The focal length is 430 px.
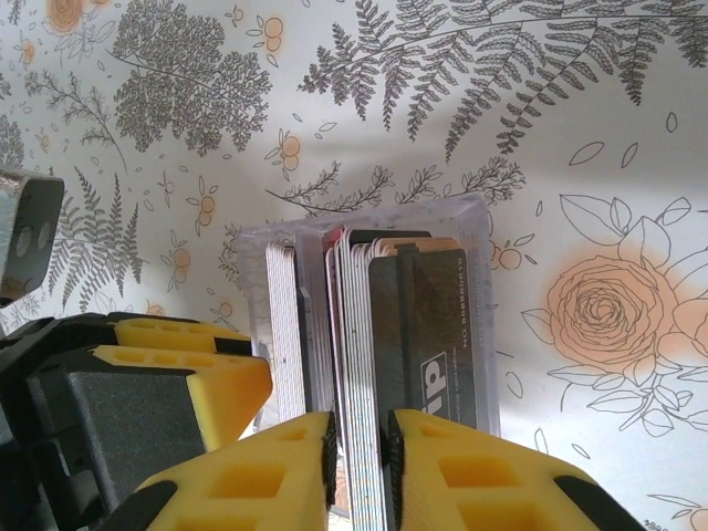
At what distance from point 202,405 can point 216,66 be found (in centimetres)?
17.7

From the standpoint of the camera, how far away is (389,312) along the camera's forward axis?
0.350 feet

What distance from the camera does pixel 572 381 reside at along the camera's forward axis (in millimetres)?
161

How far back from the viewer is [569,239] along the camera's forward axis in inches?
6.25

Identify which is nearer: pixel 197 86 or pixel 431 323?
pixel 431 323

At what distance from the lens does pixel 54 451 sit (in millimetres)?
136

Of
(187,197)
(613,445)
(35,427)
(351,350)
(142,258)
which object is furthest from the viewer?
(142,258)

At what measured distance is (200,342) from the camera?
187 millimetres

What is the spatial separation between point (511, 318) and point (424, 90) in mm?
100

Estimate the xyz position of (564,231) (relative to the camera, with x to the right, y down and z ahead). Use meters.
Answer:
(0.077, -0.012, 0.159)

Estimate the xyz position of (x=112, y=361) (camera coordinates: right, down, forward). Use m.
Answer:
(-0.081, 0.032, 0.141)

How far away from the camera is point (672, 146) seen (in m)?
0.143

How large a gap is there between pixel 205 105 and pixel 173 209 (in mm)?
62

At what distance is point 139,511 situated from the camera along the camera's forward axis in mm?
56

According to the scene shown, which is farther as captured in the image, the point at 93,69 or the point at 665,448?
the point at 93,69

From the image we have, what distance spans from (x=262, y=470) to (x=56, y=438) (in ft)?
0.341

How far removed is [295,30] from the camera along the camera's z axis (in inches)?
8.10

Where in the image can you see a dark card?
(437, 333)
